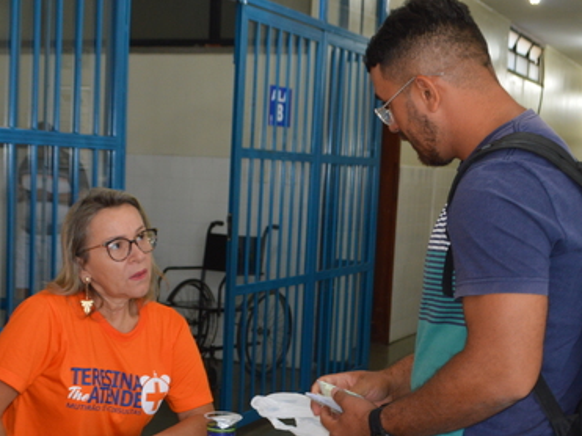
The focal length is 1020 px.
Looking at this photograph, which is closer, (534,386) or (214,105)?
(534,386)

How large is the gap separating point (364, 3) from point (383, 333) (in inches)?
112

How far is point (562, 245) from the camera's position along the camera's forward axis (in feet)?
5.20

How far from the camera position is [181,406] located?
2.53 meters

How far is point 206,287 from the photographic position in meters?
6.88

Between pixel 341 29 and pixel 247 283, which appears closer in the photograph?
pixel 247 283

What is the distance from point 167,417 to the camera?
570cm

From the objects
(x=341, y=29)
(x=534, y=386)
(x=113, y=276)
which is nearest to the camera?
(x=534, y=386)

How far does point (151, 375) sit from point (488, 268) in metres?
1.14

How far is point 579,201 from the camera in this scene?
160cm

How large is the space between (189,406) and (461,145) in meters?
1.11

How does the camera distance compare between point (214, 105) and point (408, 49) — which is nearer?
point (408, 49)

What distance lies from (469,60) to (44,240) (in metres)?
2.40

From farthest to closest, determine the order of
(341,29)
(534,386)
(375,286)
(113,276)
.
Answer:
1. (375,286)
2. (341,29)
3. (113,276)
4. (534,386)

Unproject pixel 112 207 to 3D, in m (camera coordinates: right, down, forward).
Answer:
(-0.43, -0.02, 2.45)

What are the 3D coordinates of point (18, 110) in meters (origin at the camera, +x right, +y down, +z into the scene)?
(-0.98, -0.38, 3.62)

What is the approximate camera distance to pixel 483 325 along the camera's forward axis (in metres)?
1.54

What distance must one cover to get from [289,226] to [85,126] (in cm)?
211

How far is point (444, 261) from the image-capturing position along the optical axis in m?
1.71

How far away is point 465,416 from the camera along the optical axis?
1577 millimetres

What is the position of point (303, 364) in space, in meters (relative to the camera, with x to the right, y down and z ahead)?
(0.08, 0.90, 6.20)

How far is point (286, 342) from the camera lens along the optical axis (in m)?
5.93

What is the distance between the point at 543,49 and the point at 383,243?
6.23 m
